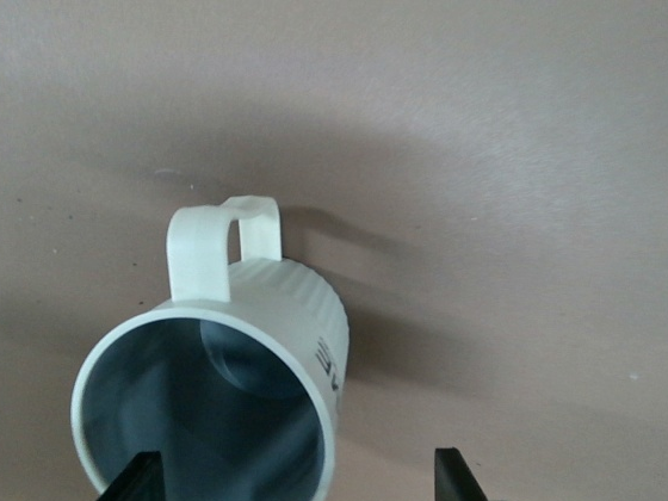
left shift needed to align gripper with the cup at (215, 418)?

Yes

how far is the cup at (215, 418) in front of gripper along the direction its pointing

4.1 centimetres

